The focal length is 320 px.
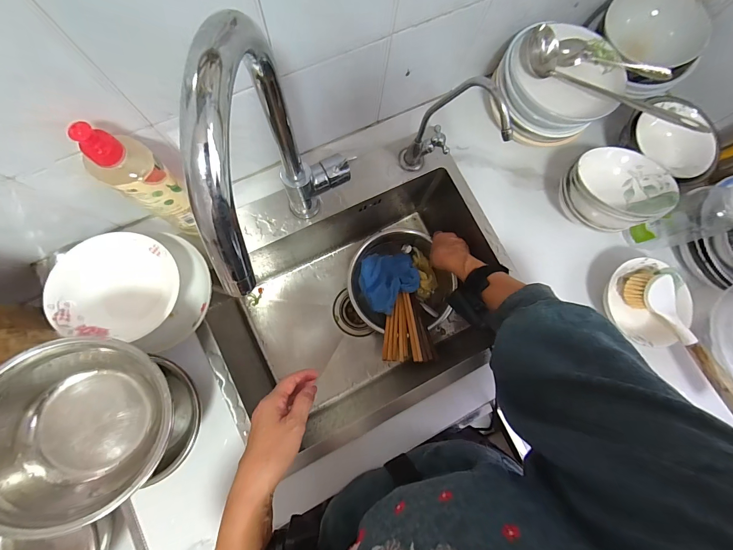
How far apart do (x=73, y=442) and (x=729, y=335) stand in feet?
2.96

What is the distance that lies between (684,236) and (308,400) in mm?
687

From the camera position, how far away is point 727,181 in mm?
556

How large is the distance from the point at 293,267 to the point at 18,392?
452 mm

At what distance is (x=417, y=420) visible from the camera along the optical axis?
1.678 feet

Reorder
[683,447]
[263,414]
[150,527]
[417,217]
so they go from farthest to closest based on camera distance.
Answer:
[417,217]
[150,527]
[263,414]
[683,447]

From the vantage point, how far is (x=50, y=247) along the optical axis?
19.39 inches

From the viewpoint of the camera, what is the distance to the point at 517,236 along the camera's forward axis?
22.94 inches

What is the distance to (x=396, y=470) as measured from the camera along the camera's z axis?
0.42 meters

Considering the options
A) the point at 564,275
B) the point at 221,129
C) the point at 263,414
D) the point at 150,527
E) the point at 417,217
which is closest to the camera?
the point at 221,129

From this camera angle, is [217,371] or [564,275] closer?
[217,371]

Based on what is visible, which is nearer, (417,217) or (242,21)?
(242,21)

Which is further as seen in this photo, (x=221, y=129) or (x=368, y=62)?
(x=368, y=62)

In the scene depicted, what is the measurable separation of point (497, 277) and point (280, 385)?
322 millimetres

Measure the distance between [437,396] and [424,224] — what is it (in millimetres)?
404

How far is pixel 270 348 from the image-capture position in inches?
27.15

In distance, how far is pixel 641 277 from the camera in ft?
1.69

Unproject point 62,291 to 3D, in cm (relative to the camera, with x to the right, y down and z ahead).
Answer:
(-39.9, 2.2, 41.9)

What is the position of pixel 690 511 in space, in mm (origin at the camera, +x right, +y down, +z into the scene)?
(173, 126, 170)

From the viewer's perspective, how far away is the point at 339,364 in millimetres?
694

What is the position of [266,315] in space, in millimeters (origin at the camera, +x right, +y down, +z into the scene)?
(-218, 89, 694)

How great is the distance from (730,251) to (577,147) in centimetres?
30.3

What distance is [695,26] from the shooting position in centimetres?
52.9
